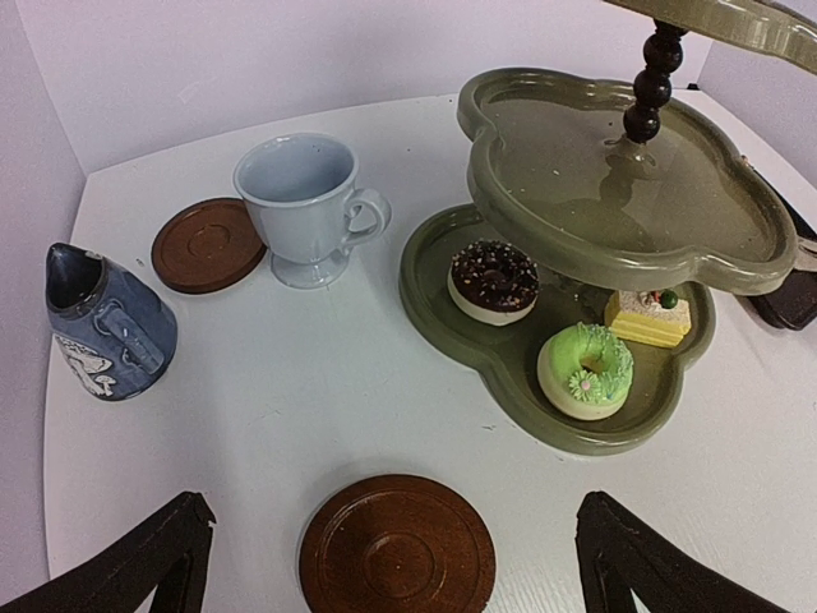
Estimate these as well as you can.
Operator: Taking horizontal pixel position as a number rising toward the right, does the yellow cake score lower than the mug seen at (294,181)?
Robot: No
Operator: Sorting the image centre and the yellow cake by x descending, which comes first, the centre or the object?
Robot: The object
